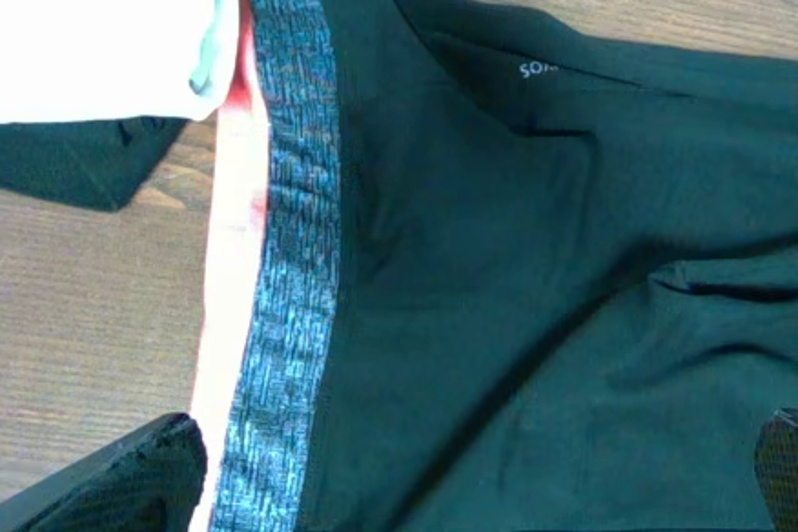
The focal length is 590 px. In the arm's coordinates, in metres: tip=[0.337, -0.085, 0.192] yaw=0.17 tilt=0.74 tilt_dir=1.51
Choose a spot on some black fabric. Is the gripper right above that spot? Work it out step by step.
Black fabric: pixel (81, 163)
Spot straight below the gripper: (395, 409)
Error right in the picture ≈ -0.153 m
Error up in the picture ≈ 0.109 m
Picture right, in the arm's axes = (cos(yaw), sin(yaw)) = (cos(0.17), sin(0.17)) = (0.986, 0.169)
Picture up, in the arm's axes = (-sin(yaw), cos(yaw)) = (-0.169, 0.986)
Move = error right · picture right + error up · picture up = -0.153 · (0.986, 0.169) + 0.109 · (-0.169, 0.986) = (-0.169, 0.082) m
Target = tip + move = (0.337, -0.085) + (-0.169, 0.082) = (0.168, -0.003) m
Distance to move = √((-0.169)² + 0.082²) = 0.188 m
Lined up (within 0.02 m)? 0.188 ≥ 0.02, so no
